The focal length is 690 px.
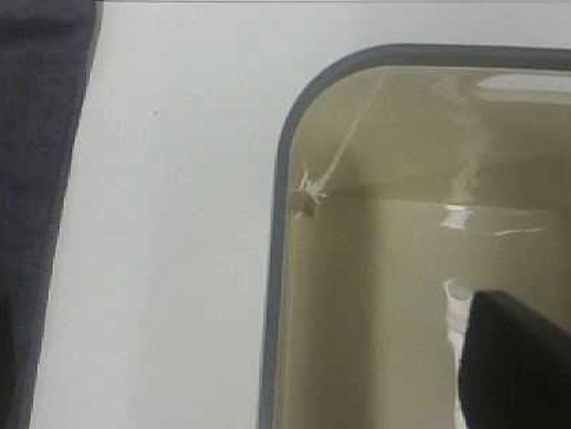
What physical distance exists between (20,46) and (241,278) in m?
0.228

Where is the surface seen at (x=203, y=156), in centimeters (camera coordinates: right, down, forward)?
(-5.7, -4.0, 47.2)

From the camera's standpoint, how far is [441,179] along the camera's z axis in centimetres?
40.8

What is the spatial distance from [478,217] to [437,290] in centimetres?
5.4

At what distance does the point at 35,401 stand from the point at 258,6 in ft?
1.003

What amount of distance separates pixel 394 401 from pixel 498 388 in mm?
324

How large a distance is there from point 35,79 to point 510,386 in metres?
0.438

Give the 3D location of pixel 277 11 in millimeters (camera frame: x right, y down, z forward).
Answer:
(-5, -145, 489)

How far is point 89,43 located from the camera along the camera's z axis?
477 mm

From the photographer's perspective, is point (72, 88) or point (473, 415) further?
point (72, 88)

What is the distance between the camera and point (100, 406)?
0.445 metres

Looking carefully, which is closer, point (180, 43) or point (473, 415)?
point (473, 415)

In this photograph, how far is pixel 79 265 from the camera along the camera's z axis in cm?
45.8

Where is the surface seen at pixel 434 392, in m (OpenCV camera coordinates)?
(0.086, 0.103, 0.424)

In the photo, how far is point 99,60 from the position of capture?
479 mm

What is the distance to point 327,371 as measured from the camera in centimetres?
42.3

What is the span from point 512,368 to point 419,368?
0.331 metres

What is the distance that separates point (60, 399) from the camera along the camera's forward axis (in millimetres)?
445

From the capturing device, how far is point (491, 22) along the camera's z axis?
48.9 centimetres

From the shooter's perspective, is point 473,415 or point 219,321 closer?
point 473,415

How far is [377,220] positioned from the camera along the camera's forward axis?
439 mm
